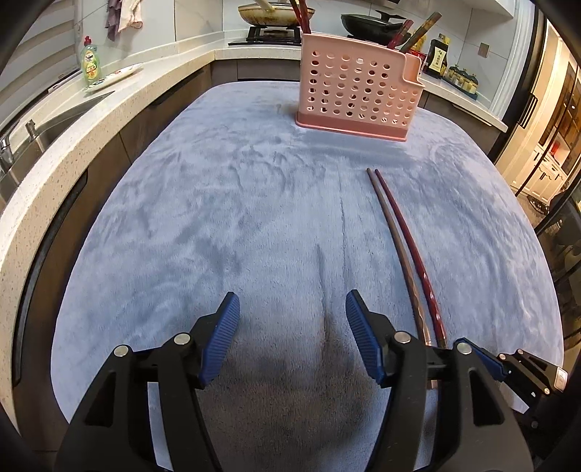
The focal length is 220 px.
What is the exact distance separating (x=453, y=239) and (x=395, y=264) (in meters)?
0.09

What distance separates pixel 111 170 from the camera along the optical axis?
0.26 m

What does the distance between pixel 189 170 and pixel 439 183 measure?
12.59 inches

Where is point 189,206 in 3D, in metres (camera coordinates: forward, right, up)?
(0.201, -0.099, 0.028)

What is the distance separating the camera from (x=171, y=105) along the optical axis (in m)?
0.40

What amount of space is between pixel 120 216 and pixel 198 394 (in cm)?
19.2

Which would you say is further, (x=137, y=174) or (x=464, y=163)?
(x=464, y=163)

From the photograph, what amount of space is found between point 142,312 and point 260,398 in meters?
0.11

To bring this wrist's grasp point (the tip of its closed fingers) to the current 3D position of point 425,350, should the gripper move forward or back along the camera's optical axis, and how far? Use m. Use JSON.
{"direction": "back", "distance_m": 0.068}

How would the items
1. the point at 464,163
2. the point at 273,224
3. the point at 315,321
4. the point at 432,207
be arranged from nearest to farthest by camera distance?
1. the point at 315,321
2. the point at 273,224
3. the point at 432,207
4. the point at 464,163

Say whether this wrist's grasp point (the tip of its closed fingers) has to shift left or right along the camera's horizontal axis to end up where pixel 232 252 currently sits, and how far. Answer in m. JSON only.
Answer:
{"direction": "left", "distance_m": 0.047}

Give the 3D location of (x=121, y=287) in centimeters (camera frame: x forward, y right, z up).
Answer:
(14.6, -14.5, -4.4)

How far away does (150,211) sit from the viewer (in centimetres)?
19.4

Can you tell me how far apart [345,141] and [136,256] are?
0.938ft

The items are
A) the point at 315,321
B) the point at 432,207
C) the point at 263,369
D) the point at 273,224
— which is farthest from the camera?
the point at 432,207

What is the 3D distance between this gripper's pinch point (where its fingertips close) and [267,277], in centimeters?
3.9

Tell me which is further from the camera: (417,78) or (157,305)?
(417,78)

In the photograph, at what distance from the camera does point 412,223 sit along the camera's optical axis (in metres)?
0.21

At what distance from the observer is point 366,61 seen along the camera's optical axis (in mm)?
208

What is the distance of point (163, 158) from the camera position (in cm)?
24.6

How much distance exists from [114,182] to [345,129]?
14.97 inches

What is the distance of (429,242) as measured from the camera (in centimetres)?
19.4

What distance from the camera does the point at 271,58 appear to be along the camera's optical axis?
0.55 meters

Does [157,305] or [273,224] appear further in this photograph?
[273,224]

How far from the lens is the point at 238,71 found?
595 millimetres

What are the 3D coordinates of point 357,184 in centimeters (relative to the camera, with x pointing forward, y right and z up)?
(23.3, 7.3, 5.6)

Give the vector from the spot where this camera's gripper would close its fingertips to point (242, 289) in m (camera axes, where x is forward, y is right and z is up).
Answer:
(0.027, -0.035, -0.005)
